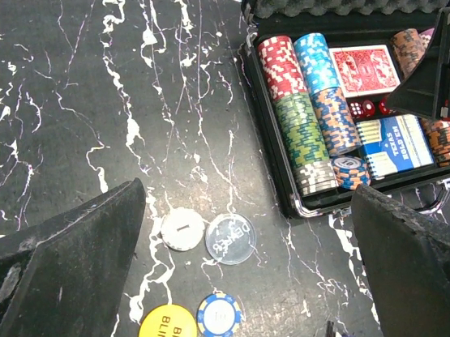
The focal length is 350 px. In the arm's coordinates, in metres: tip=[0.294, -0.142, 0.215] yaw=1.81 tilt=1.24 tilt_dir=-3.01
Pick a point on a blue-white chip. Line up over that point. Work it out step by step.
Blue-white chip: at (220, 316)
Spot straight below the gripper: (181, 235)
Gap right in the picture ≈ 0.041 m
Gap up in the picture ≈ -0.070 m
Picture right, in the arm's axes = (cos(yaw), sin(yaw)) = (cos(1.81), sin(1.81)) = (-0.237, 0.972)
Picture up, in the arm's axes = (-sin(yaw), cos(yaw)) = (-0.972, -0.237)
Move = gap right × picture right + gap up × picture up = 0.041 × (-0.237, 0.972) + (-0.070) × (-0.972, -0.237) = (0.058, 0.056) m
Target = tip + move = (0.294, -0.142) + (0.058, 0.056) = (0.352, -0.086) m
Distance to move = √(0.058² + 0.056²) = 0.081 m
Already lined up (within 0.02 m)? 0.081 ≥ 0.02, so no
